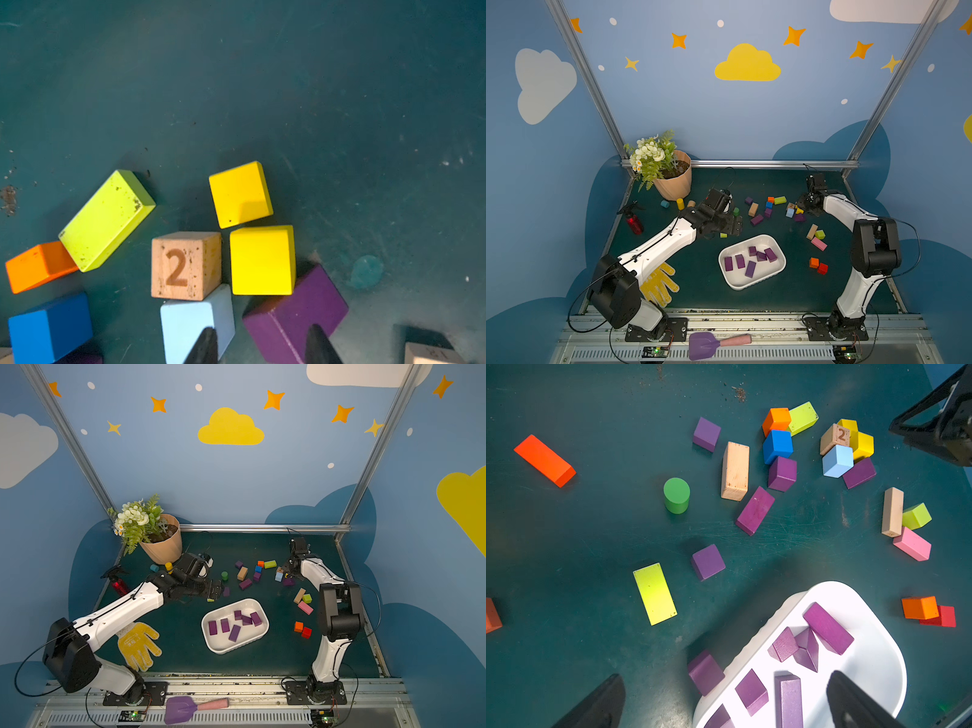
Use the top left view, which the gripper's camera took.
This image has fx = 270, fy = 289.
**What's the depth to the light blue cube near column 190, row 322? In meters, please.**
about 0.141 meters

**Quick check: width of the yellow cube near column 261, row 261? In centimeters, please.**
about 3.2 centimeters

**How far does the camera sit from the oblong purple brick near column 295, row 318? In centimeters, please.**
about 13.6 centimeters

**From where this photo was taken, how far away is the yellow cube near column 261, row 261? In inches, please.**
about 5.3 inches

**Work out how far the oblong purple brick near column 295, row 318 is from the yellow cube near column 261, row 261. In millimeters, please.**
about 31 millimeters

